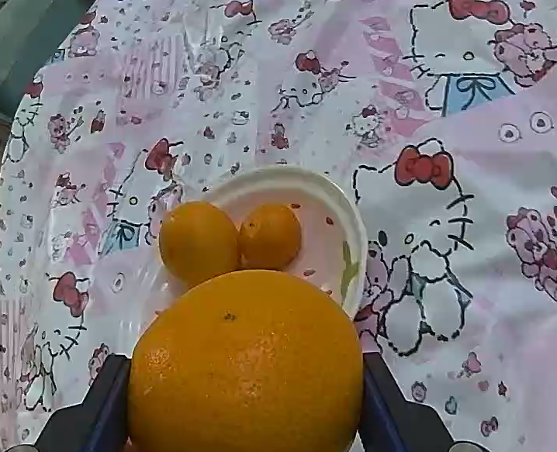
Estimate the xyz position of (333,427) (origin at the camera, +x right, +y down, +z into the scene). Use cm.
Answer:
(1.2, 4.3, 9.7)

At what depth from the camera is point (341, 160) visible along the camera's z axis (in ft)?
1.108

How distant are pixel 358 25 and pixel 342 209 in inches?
8.05

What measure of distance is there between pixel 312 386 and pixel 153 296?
0.284 m

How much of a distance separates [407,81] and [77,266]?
0.334 metres

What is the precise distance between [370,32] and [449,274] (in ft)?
0.805

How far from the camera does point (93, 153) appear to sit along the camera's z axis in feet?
1.732

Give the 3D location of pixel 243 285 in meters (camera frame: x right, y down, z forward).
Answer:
(-0.008, 0.015, 0.116)

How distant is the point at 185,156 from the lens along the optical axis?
428 mm

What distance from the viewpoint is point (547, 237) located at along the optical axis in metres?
0.228

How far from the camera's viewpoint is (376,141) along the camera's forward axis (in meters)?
0.327

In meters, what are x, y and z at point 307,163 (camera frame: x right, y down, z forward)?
(0.022, -0.047, 0.359)

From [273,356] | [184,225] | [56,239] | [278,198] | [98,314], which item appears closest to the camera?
[273,356]

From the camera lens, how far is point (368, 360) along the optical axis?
0.109 metres

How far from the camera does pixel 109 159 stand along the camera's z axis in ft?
1.694

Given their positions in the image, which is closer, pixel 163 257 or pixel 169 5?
pixel 163 257

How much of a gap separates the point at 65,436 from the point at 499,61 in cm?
32.9

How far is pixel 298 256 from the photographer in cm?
32.5

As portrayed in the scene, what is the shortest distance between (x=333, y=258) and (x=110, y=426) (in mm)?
227

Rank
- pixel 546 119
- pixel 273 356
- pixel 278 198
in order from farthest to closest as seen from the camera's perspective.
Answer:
pixel 278 198, pixel 546 119, pixel 273 356

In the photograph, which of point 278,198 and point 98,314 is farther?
point 98,314

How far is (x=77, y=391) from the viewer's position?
34.9 centimetres

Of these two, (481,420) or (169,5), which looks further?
(169,5)
